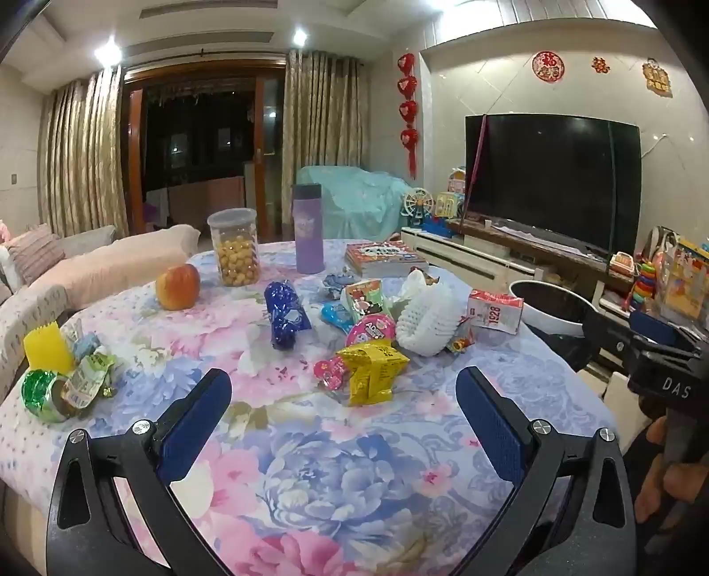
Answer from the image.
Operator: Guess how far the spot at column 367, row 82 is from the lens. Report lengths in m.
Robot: 2.530m
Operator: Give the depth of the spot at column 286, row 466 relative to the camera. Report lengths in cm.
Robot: 18.6cm
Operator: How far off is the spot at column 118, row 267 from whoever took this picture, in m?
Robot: 1.193m
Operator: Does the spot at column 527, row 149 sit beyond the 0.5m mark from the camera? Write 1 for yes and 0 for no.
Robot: 1
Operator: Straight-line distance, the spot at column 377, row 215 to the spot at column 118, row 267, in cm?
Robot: 186.2cm
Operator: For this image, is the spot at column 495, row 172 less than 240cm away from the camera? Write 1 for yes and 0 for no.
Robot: 1
